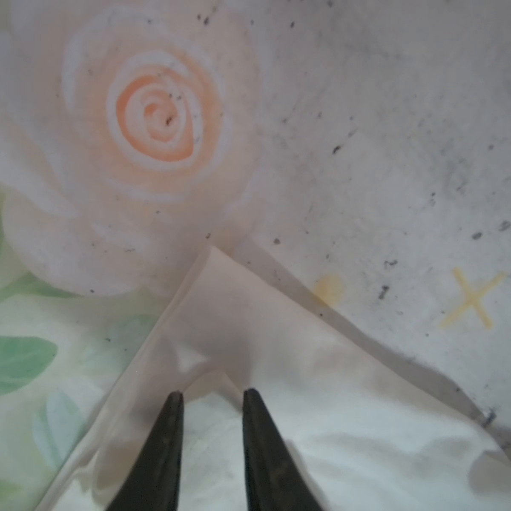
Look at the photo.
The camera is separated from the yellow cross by 0.12 m.
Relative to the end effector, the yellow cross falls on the right.
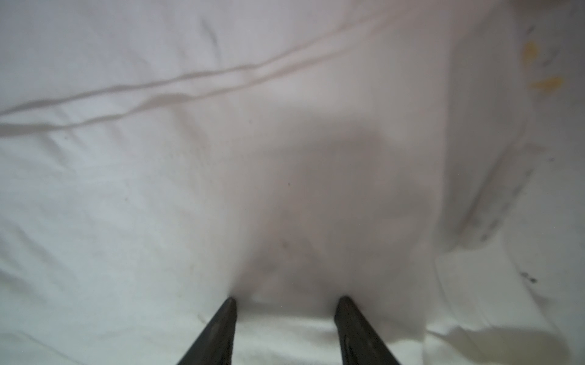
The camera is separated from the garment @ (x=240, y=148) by 0.08 m.
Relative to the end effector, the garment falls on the left.
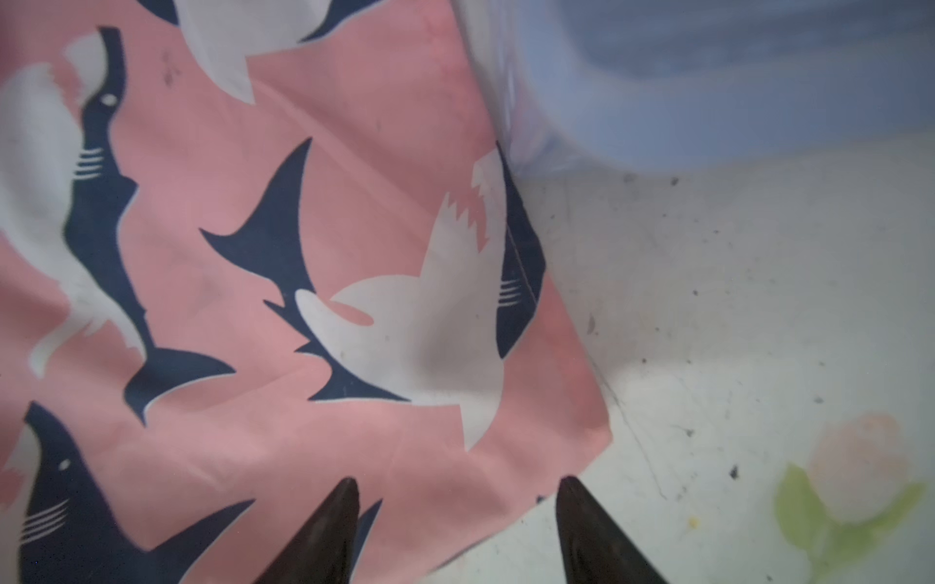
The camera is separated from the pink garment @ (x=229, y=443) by 0.13 m.
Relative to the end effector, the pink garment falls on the left.
